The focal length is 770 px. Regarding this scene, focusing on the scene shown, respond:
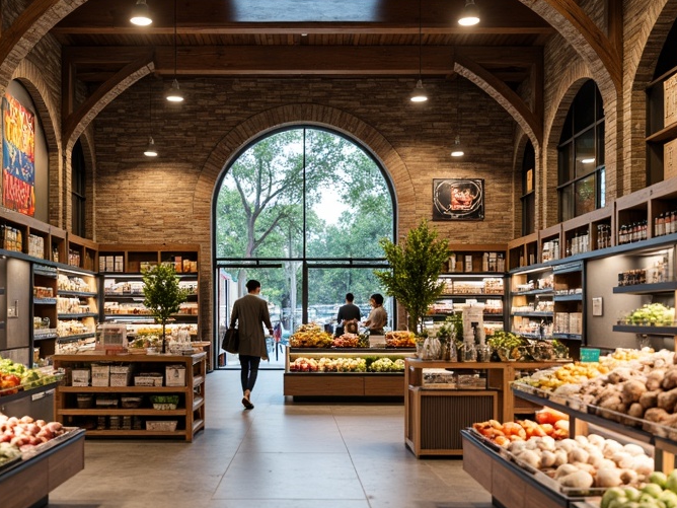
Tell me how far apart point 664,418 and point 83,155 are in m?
13.5

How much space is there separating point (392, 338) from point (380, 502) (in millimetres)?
6838

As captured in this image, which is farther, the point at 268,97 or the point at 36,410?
the point at 268,97

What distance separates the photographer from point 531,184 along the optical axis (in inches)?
599

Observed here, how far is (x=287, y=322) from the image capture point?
16.3m

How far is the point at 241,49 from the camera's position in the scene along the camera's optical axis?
14038 mm

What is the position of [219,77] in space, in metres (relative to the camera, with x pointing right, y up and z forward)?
(-2.42, 3.57, 15.57)

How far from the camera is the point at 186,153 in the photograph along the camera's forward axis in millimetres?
15519

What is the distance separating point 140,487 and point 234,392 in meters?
6.75

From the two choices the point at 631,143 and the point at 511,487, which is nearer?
the point at 511,487

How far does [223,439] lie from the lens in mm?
8142

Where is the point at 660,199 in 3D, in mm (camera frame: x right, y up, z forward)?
(3360, 571, 8302)

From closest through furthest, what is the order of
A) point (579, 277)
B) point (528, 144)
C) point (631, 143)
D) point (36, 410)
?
1. point (36, 410)
2. point (631, 143)
3. point (579, 277)
4. point (528, 144)

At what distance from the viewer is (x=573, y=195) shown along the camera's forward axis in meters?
12.8

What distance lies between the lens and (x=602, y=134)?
37.9 ft

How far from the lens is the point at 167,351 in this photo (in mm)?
8518

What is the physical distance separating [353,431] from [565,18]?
18.3 feet

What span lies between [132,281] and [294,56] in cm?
535

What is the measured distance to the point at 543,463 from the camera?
4614 mm

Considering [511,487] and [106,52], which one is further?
[106,52]

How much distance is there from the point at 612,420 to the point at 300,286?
12263 mm

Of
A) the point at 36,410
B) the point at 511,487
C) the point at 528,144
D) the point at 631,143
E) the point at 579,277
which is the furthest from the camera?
the point at 528,144

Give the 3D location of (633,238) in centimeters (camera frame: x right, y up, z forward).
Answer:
(337, 17, 904)
